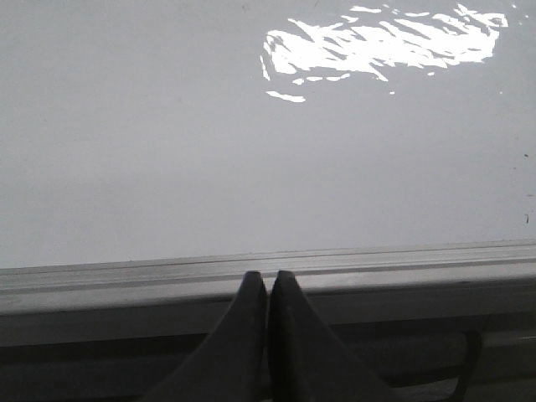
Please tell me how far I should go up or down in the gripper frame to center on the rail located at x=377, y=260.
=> It's 27 mm down in the gripper's frame.
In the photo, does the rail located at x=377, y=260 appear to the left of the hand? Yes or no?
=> No
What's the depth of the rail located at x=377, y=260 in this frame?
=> That's 189 mm.
